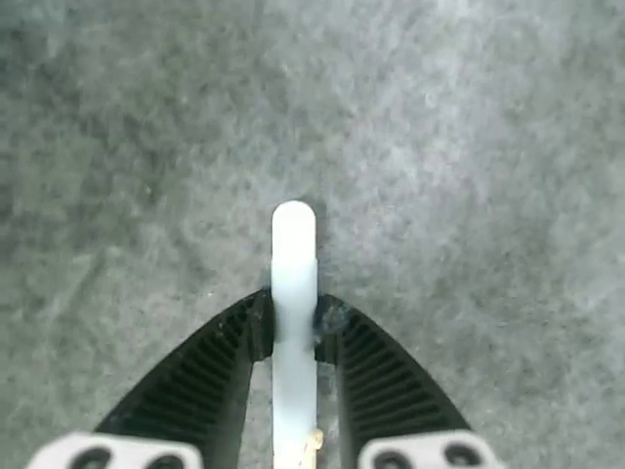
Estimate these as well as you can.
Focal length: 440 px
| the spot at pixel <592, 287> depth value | 0.13 m. |
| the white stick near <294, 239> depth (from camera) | 0.12 m. |
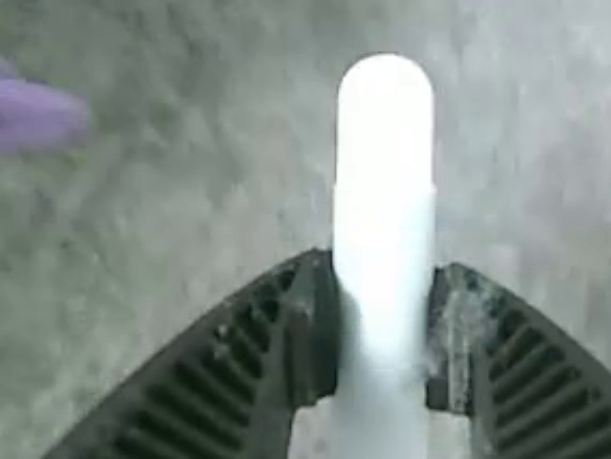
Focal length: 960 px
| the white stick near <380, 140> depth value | 0.12 m. |
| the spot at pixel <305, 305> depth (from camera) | 0.12 m. |
